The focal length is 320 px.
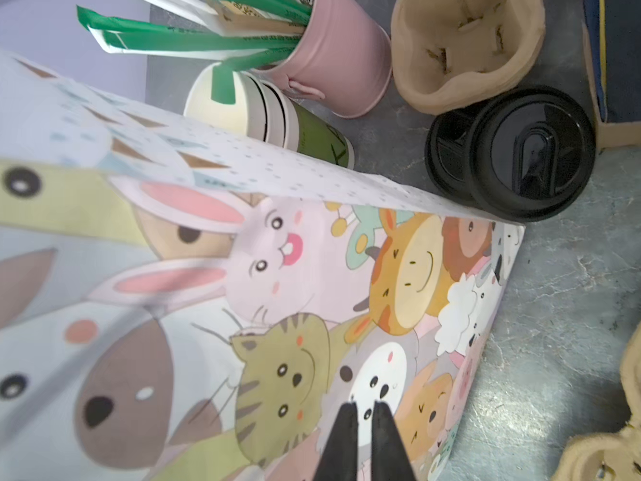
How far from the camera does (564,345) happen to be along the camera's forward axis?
0.220 m

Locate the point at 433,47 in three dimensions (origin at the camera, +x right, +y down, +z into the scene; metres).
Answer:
(0.094, -0.147, 0.256)

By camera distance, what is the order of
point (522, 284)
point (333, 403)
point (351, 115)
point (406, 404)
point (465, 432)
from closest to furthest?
point (333, 403)
point (406, 404)
point (522, 284)
point (465, 432)
point (351, 115)

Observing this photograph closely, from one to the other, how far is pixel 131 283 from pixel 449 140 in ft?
0.771

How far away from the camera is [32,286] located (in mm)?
63

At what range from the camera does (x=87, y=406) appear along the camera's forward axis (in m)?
0.070

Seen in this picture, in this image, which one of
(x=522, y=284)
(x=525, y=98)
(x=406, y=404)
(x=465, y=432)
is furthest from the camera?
(x=465, y=432)

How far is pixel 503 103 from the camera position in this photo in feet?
0.674

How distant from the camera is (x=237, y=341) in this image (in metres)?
0.091

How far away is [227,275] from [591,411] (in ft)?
0.888

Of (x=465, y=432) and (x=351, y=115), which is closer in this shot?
(x=465, y=432)

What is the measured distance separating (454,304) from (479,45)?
0.646ft

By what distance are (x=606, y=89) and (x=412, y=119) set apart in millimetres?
156

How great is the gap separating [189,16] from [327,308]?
248 millimetres

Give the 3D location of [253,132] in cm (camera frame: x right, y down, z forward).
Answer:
(-4.5, -7.0, 23.3)

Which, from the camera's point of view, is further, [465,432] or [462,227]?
[465,432]

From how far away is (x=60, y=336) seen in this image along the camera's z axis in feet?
0.218

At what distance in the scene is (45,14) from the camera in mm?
600

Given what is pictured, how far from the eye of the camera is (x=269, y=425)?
0.102 m

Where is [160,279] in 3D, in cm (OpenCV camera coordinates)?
(-3.5, 0.8, 7.6)

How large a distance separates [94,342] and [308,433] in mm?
71

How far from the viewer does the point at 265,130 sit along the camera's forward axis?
0.240 meters

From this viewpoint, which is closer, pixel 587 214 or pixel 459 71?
pixel 587 214
